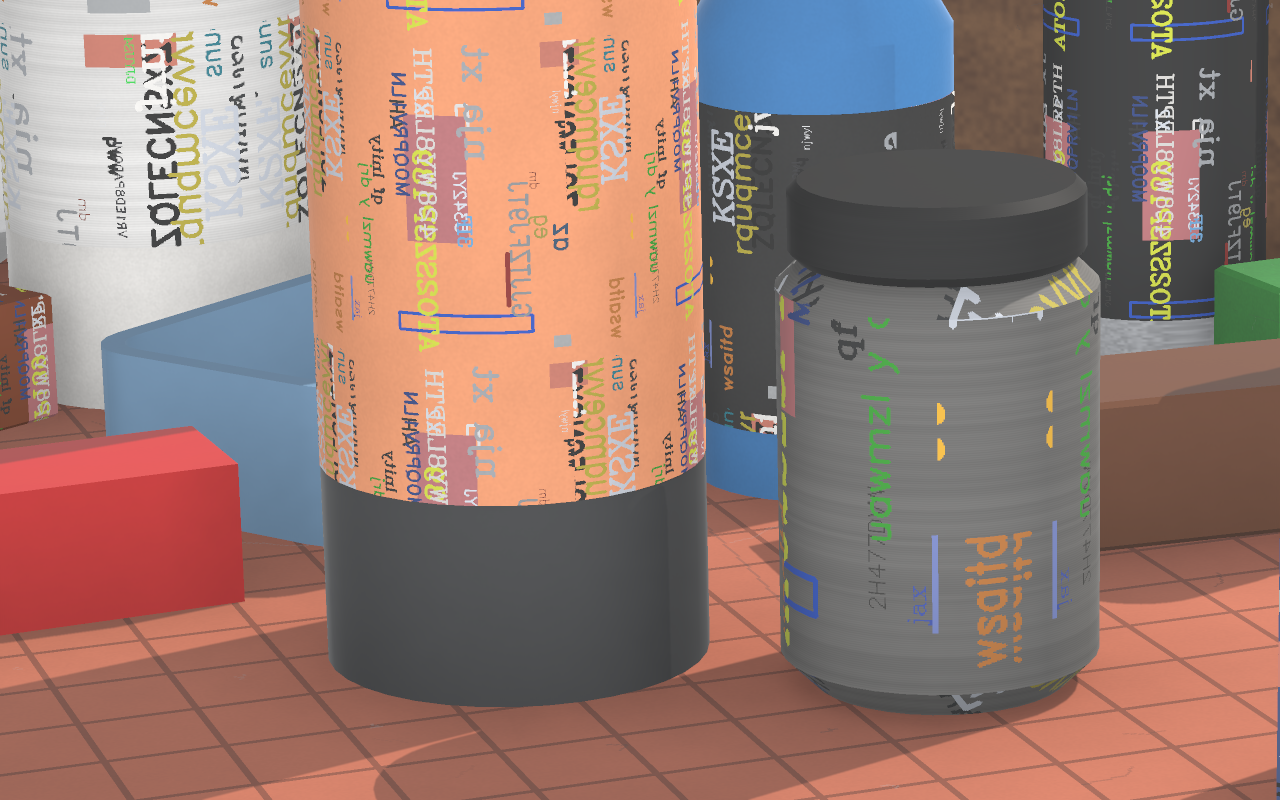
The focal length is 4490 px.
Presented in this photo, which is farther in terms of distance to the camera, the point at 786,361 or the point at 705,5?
the point at 705,5

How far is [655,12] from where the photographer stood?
838mm

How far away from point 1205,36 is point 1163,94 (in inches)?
0.66

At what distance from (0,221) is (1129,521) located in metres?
0.43

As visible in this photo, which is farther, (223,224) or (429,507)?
(223,224)

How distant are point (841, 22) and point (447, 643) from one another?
0.605 feet

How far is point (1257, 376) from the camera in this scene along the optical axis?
3.137 feet

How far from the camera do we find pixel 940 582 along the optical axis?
0.83 metres

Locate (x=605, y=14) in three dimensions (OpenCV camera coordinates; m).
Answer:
(-0.006, -0.071, 0.830)

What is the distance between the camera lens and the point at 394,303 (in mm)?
843

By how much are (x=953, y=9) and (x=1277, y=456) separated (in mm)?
251

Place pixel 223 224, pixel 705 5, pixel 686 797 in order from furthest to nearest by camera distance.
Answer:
pixel 223 224 → pixel 705 5 → pixel 686 797

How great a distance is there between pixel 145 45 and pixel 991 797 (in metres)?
0.34

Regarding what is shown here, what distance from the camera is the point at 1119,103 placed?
41.96 inches

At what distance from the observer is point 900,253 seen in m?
0.82

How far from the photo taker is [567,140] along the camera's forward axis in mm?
832

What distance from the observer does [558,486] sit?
2.781ft

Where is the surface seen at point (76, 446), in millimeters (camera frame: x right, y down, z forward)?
(-117, 10, 936)

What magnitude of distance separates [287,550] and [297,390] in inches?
1.36

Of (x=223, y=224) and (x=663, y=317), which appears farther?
(x=223, y=224)

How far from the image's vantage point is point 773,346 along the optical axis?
981mm

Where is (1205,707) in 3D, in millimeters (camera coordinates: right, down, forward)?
(107, 58, 848)

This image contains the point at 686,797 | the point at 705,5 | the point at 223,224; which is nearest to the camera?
the point at 686,797
